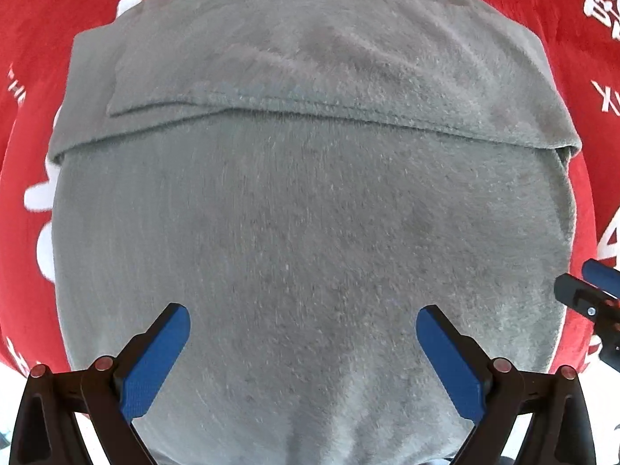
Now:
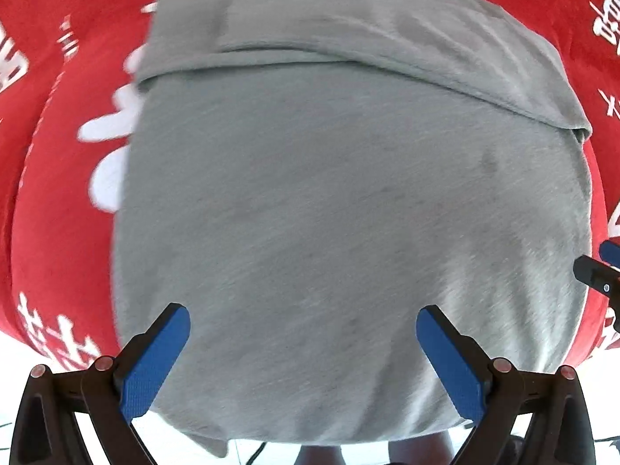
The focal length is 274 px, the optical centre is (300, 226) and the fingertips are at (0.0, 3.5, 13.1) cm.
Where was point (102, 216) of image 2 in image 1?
[48, 285]
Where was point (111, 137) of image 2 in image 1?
[44, 209]
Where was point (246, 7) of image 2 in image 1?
[136, 55]
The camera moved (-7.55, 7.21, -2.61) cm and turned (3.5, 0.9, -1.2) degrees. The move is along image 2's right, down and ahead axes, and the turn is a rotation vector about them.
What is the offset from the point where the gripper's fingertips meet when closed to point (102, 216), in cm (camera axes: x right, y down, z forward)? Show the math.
Match in image 1: (48, 285)
Lens distortion: too large to triangulate
Depth by eye ≈ 19.2 cm
Right of the camera ≈ -17.3 cm
Down from the camera ≈ -0.8 cm
Offset = (right, down, depth) − fingertips = (-17.3, -0.8, 19.2) − (0.0, 3.5, 13.1) = (-17.3, -4.3, 6.1) cm
Between the fingers? no
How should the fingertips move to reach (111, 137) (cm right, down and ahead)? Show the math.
Match in image 1: (44, 209)
Lens distortion: too large to triangulate
Depth by eye ≈ 20.1 cm
Right of the camera ≈ -17.8 cm
Down from the camera ≈ -8.3 cm
Offset = (right, down, depth) − fingertips = (-17.8, -8.3, 20.1) − (0.0, 3.5, 13.1) = (-17.8, -11.8, 7.0) cm
Between the fingers? no
